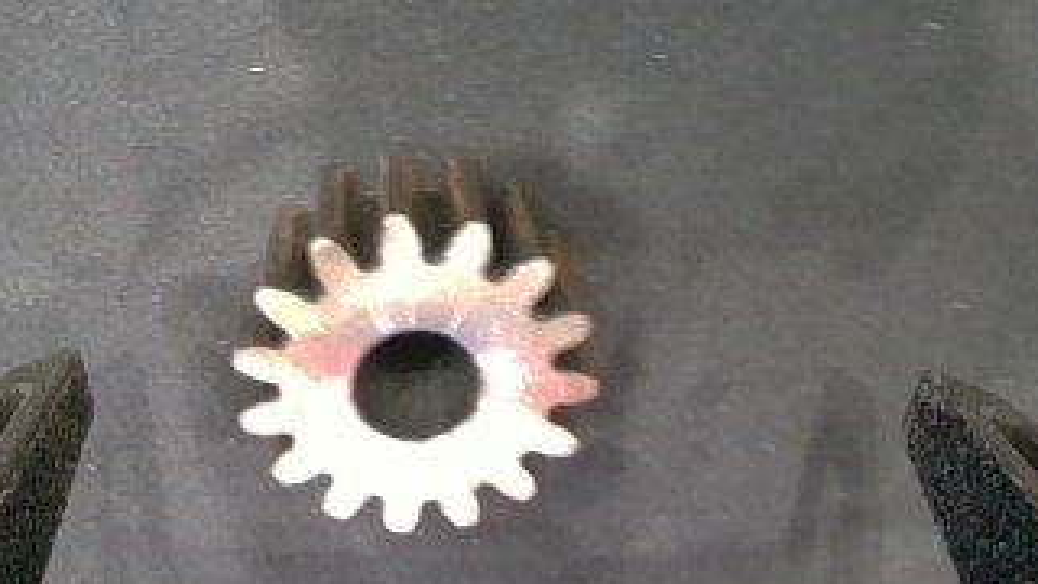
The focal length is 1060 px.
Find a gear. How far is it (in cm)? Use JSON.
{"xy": [400, 300], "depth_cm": 11.6}
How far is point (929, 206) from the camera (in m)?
0.137
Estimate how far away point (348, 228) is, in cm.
12.3
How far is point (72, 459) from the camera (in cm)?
13.6
